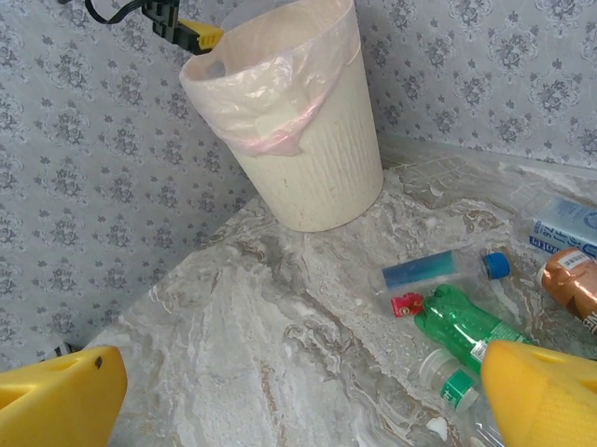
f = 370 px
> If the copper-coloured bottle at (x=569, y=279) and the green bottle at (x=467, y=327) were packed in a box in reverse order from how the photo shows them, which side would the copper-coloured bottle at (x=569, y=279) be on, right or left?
Left
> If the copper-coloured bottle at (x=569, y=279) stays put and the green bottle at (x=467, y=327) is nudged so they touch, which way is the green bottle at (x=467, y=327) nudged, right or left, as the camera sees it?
Right
